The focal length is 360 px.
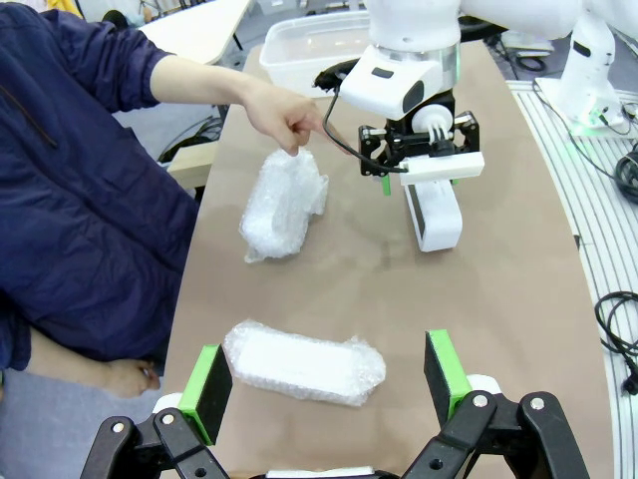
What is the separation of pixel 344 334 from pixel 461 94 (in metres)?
0.518

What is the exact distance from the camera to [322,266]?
0.500m

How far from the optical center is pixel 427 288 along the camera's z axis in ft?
1.501

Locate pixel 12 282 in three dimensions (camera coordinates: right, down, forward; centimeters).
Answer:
(-42.5, 5.1, 36.4)

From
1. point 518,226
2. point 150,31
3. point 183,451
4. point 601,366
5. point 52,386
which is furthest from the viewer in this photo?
point 52,386

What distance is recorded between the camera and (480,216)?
49.9cm

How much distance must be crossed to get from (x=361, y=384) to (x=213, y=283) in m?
0.278

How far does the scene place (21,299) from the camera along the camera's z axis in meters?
0.391

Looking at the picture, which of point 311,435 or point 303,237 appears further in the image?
point 303,237

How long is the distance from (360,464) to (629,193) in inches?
30.42

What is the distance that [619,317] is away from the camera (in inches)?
19.40

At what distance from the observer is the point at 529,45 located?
6.839 ft

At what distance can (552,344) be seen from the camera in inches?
15.21

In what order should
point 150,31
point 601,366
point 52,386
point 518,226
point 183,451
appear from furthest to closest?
point 52,386 > point 150,31 > point 518,226 > point 601,366 > point 183,451

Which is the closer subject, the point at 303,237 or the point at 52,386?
the point at 303,237

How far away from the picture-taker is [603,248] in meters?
0.567

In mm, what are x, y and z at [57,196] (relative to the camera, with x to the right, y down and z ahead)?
(-371, -69, 408)

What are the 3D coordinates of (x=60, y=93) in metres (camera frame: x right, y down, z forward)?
(-0.394, -0.229, 0.408)

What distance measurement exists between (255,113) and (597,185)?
731 mm

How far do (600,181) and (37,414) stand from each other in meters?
2.572

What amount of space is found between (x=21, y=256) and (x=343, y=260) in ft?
1.472

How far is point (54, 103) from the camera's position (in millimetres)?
401
